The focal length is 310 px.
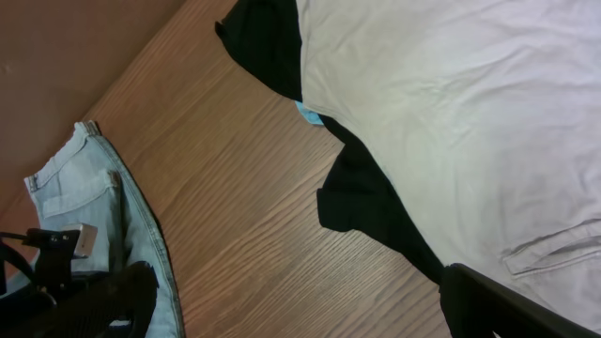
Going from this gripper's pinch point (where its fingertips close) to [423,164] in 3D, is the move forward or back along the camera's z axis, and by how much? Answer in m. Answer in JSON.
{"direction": "forward", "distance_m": 0.218}

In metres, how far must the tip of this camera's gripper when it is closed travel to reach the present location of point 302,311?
0.322

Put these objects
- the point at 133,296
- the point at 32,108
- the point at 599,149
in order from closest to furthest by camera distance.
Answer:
the point at 133,296 → the point at 599,149 → the point at 32,108

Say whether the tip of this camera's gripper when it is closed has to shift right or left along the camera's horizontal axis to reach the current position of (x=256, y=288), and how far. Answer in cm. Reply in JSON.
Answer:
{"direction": "left", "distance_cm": 5.4}

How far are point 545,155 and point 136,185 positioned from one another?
0.548 meters

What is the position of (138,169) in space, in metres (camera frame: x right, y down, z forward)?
(-0.264, 0.003, 0.503)

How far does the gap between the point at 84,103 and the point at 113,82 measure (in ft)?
0.220

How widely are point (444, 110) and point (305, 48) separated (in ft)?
0.612

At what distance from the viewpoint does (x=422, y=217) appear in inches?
12.03

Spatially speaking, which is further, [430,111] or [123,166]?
[123,166]

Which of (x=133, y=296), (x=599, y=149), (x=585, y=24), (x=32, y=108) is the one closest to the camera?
(x=133, y=296)

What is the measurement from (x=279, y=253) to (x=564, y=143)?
0.328 metres

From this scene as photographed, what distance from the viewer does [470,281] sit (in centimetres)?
7.9

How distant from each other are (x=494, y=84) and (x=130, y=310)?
1.158ft

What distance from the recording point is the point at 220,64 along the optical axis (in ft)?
1.550

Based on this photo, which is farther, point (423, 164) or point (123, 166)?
point (123, 166)

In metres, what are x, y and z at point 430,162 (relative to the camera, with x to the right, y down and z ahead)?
(0.136, -0.005, 0.311)

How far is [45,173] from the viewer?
0.571 metres

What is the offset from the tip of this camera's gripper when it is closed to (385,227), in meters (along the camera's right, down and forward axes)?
(0.097, 0.031, 0.242)

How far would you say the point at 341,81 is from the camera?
366 mm

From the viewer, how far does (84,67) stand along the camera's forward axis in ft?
1.635

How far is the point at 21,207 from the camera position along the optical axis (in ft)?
1.950

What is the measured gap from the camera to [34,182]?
574mm

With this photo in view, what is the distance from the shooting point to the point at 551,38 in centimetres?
29.9

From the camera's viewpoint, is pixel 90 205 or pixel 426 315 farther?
pixel 90 205

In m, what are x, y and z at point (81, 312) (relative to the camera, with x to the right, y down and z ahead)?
(-0.046, 0.031, 0.064)

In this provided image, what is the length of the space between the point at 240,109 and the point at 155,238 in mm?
241
